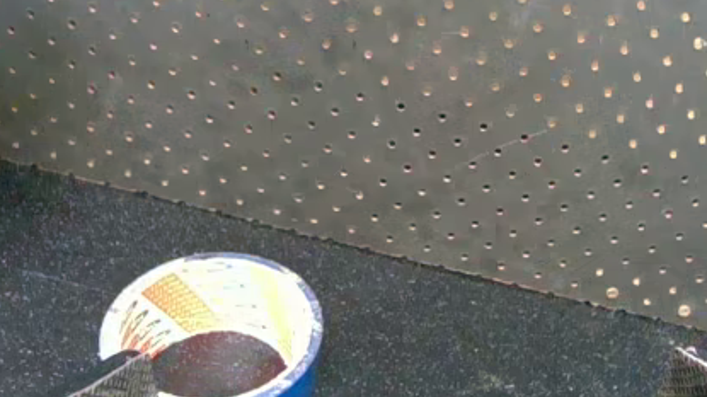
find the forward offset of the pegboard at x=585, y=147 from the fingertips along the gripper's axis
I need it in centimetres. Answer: 24.1 centimetres
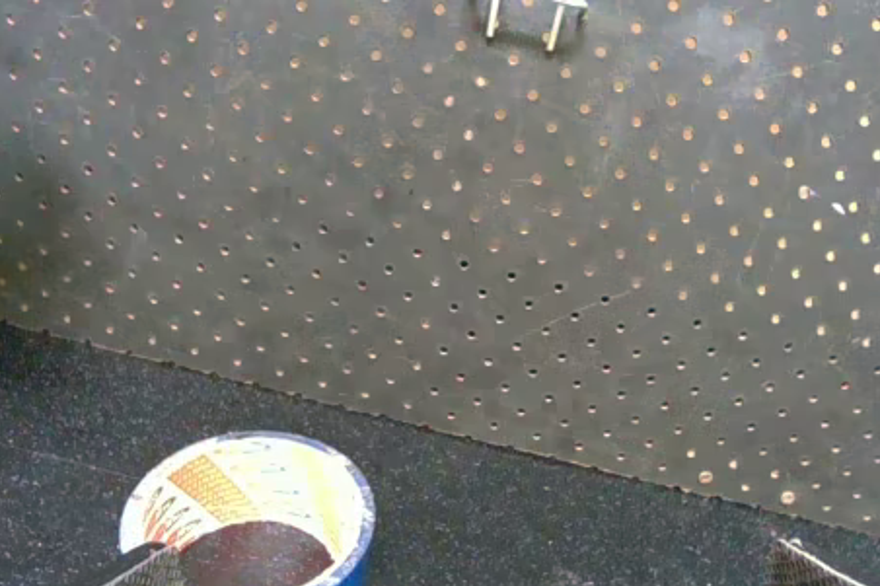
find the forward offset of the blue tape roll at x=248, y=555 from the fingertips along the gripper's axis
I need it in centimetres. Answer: 12.7 centimetres
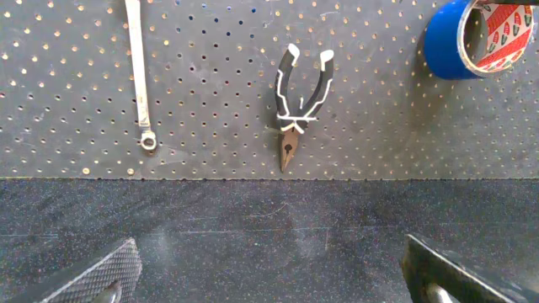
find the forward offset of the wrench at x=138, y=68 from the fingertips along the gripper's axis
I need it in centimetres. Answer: 22.2 centimetres
